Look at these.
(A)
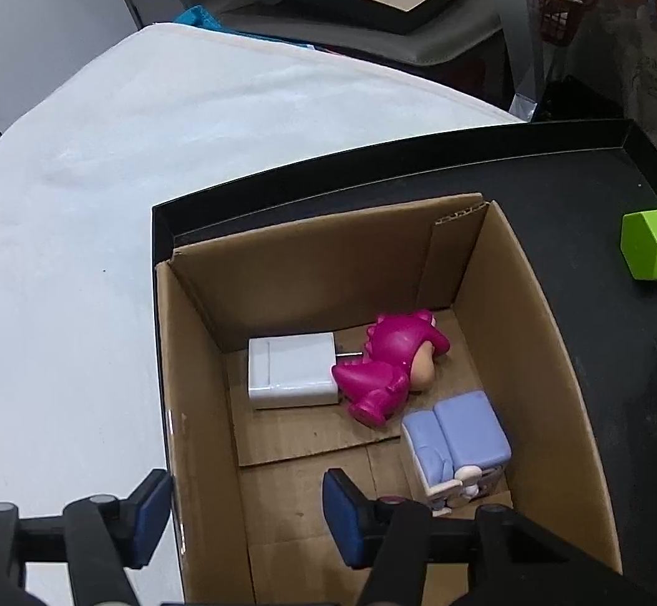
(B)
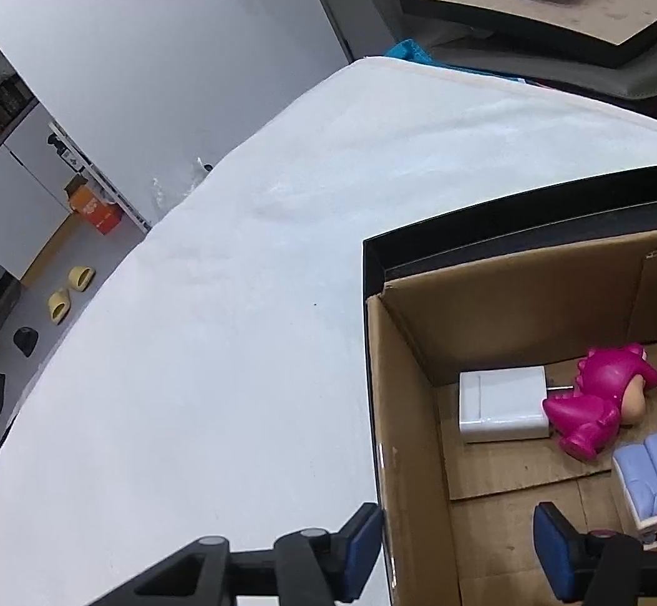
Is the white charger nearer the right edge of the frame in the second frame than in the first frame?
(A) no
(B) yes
B

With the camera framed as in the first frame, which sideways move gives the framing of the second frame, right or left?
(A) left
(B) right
A

